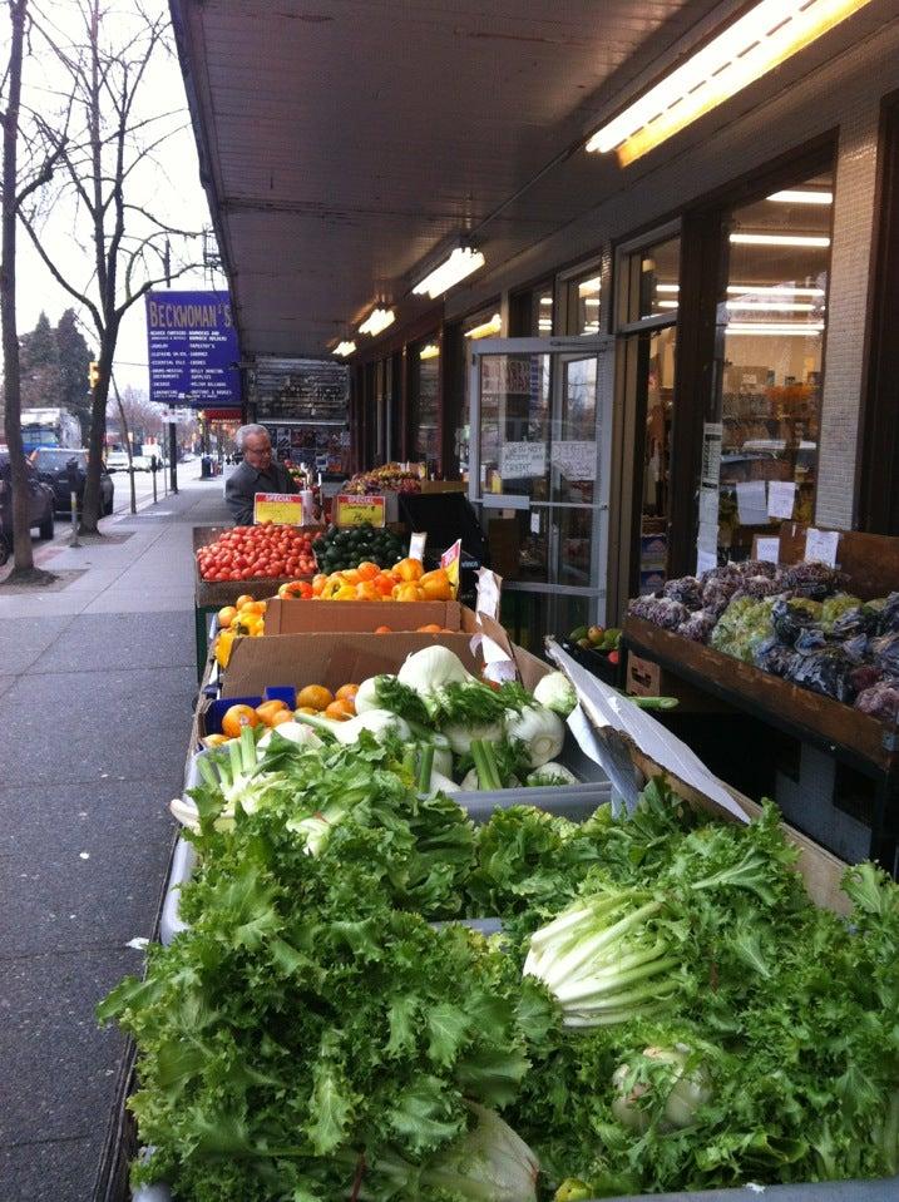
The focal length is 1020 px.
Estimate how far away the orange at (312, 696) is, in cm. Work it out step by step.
Edge pixels: (296, 697), (333, 697)
Actual span: about 13.6 cm
Span in pixels = 333 - 296 = 37 px
Distance = focal length * actual span / span in pixels = 1020 * 13.6 / 37 = 374.9 cm
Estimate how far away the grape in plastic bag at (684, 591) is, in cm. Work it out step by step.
Edge pixels: (661, 593), (702, 593)
Actual span: about 20.0 cm
Span in pixels = 702 - 661 = 41 px
Distance = focal length * actual span / span in pixels = 1020 * 20.0 / 41 = 497.6 cm
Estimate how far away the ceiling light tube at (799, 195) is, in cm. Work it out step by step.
Edge pixels: (768, 197), (832, 199)
Actual span: about 35.8 cm
Span in pixels = sqrt((832 - 768)^2 + (199 - 197)^2) = 64 px
Distance = focal length * actual span / span in pixels = 1020 * 35.8 / 64 = 570.6 cm
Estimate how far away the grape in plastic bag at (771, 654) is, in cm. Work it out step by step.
Edge pixels: (754, 649), (793, 663)
Actual span: about 16.0 cm
Span in pixels = sqrt((793 - 754)^2 + (663 - 649)^2) = 41 px
Distance = focal length * actual span / span in pixels = 1020 * 16.0 / 41 = 398.0 cm
